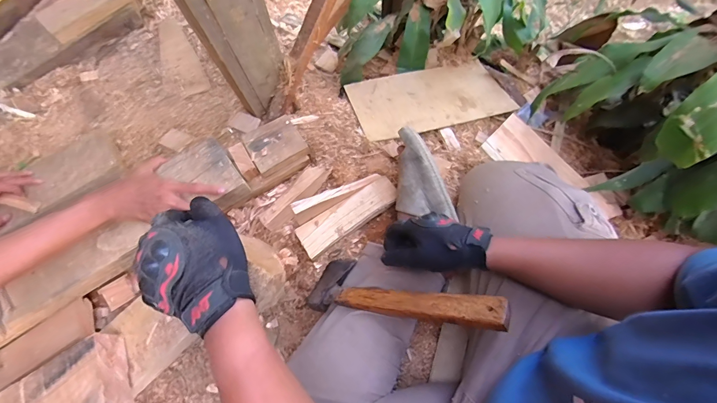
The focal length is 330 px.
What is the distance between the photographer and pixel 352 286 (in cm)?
57.9

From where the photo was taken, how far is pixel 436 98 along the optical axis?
833mm

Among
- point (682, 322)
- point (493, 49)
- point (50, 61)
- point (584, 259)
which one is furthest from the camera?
point (493, 49)

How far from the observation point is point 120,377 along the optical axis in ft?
1.675

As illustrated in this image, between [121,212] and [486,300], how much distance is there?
55.9 centimetres

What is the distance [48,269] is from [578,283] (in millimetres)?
806

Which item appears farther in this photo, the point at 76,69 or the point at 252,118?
the point at 76,69

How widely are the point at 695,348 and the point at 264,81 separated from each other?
66.8cm

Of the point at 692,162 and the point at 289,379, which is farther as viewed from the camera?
the point at 692,162

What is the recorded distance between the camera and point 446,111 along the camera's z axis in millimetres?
812

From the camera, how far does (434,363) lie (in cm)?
58.4

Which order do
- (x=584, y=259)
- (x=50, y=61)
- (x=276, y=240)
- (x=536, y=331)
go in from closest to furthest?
(x=584, y=259)
(x=536, y=331)
(x=276, y=240)
(x=50, y=61)

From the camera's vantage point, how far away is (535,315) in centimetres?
45.9

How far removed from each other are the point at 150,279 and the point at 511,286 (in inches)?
18.06

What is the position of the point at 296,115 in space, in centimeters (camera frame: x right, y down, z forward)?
(-14.8, -20.6, 78.0)

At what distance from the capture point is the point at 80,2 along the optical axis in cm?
81.3

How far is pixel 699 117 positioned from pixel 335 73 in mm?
840

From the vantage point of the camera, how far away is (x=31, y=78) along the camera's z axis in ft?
2.582

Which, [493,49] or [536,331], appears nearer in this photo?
[536,331]

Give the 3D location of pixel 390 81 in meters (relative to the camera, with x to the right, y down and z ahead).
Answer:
(0.088, -0.324, 0.882)

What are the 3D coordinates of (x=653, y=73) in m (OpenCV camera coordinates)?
(0.470, -0.203, 0.520)

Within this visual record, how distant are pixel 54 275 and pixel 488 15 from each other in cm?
94.3

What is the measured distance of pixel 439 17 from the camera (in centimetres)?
90.3
